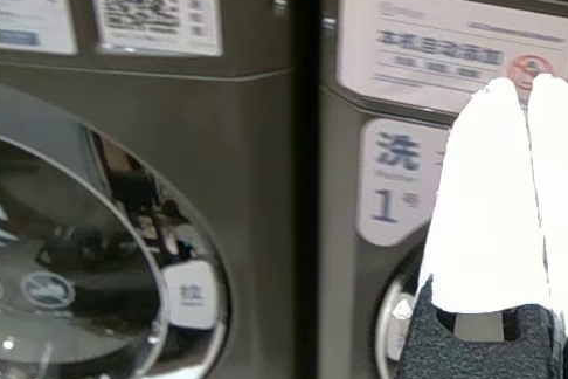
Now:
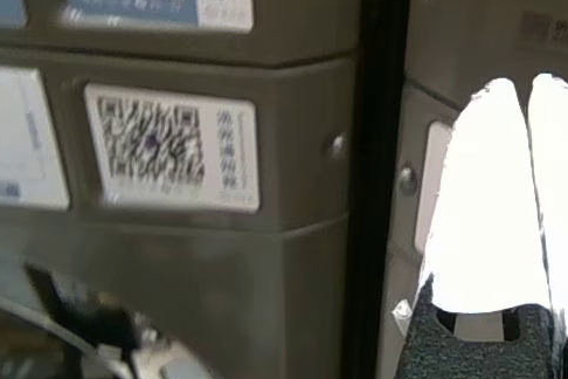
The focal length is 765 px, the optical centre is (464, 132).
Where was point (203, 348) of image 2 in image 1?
[181, 183]
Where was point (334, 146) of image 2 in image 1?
[277, 5]
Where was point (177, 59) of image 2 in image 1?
out of view
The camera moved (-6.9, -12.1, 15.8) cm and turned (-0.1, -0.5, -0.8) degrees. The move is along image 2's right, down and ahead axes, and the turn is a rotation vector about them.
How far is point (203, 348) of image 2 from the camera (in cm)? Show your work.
In image 1: (181, 183)
Lens distortion: small
With the camera's turn undone = (181, 183) rotated by (0.1, 0.5, 0.8) degrees = (188, 178)
Parallax in y = 178 - 348 = -170 px
Pixels from centre = 178 - 132 = 46 px
Depth = (focal length * move down - pixels from centre * move ahead) / parallax = (765 * (-12.1) - 46 * 15.8) / (-170) = (-9256.5 - 726.8) / (-170) = -9983.3 / (-170) = 58.7 cm
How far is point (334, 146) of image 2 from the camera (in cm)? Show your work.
In image 1: (277, 5)
Lens distortion: small
With the camera's turn undone = (277, 5) rotated by (0.1, 0.5, 0.8) degrees = (286, 1)
Parallax in y = 1 - 146 = -145 px
Pixels from centre = 1 - 132 = -131 px
Depth = (focal length * move down - pixels from centre * move ahead) / parallax = (765 * (-12.1) - (-131) * 15.8) / (-145) = (-9256.5 - (-2069.8)) / (-145) = -7186.7 / (-145) = 49.6 cm
